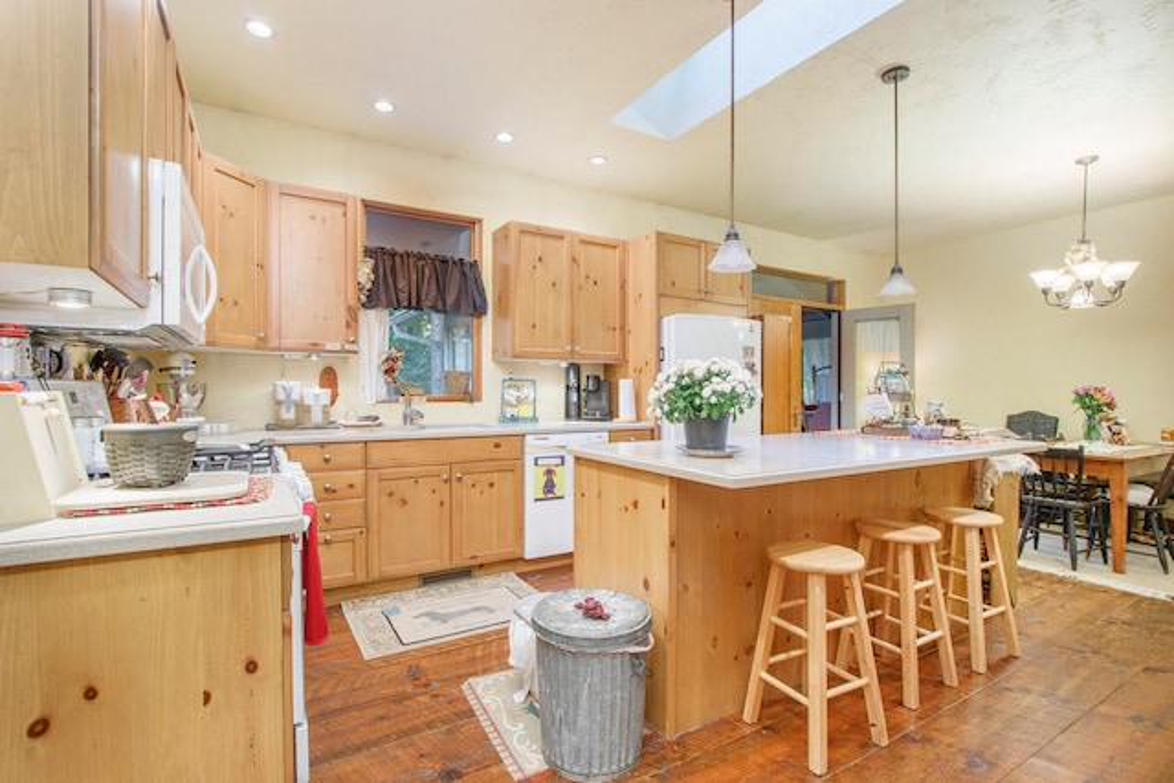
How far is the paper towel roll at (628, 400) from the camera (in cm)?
432.4
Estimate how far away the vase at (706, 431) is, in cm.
210.9
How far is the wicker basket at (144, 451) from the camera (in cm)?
130.5
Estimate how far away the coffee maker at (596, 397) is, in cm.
447.7
